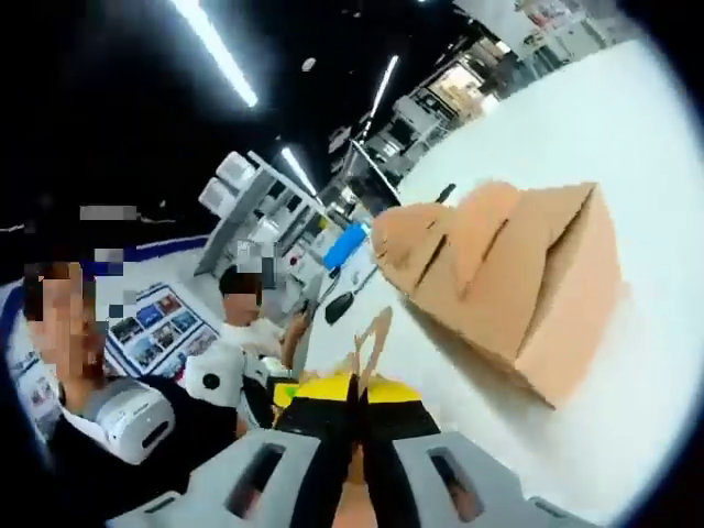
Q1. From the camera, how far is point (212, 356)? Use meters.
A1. The depth is 0.217 m.

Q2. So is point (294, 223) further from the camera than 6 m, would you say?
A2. no

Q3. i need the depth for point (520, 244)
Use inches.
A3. Approximately 3.3 in.

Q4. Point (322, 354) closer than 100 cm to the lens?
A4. yes

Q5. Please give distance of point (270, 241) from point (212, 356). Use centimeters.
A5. Approximately 219.4 cm.

